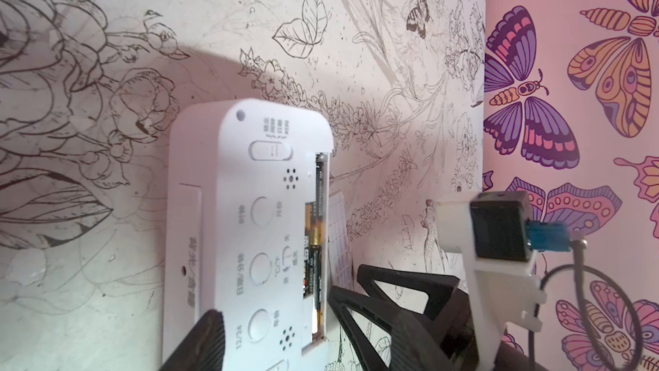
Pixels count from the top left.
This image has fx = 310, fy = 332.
The distance separating the battery located at x=313, y=235 from the fingertips is 0.064 m.
